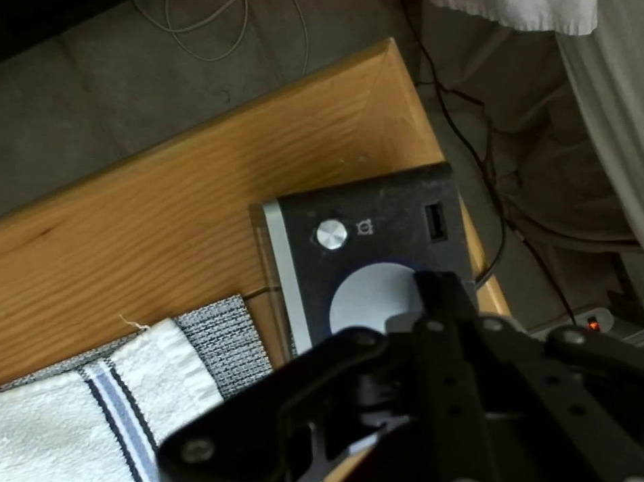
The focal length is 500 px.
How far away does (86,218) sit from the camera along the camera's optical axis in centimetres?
23.8

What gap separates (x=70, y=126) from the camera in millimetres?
888

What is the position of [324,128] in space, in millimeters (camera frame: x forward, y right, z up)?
(231, 1, 52)

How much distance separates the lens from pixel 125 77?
0.875 m

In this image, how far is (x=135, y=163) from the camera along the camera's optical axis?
0.772 ft

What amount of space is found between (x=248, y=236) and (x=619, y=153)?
0.445 meters

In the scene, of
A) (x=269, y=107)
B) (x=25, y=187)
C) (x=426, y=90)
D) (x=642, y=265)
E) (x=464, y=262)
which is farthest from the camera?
(x=25, y=187)

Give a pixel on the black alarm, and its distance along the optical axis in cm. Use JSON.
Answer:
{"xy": [399, 199], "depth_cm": 16.8}

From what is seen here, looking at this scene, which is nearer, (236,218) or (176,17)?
(236,218)

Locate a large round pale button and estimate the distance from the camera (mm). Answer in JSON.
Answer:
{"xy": [372, 293], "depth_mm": 171}

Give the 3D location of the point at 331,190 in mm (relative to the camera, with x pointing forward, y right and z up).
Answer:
(172, 3, 18)

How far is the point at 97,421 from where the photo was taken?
9.79 inches

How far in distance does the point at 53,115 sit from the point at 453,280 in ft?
3.003

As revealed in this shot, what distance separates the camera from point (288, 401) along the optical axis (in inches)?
3.87

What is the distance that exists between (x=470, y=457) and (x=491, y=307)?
0.580ft

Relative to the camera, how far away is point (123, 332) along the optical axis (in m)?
0.246

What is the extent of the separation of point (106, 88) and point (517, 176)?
711 millimetres

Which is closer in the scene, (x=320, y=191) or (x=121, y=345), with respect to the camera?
(x=320, y=191)

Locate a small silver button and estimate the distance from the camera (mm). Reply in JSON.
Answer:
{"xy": [332, 234], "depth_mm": 170}

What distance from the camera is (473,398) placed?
91 millimetres
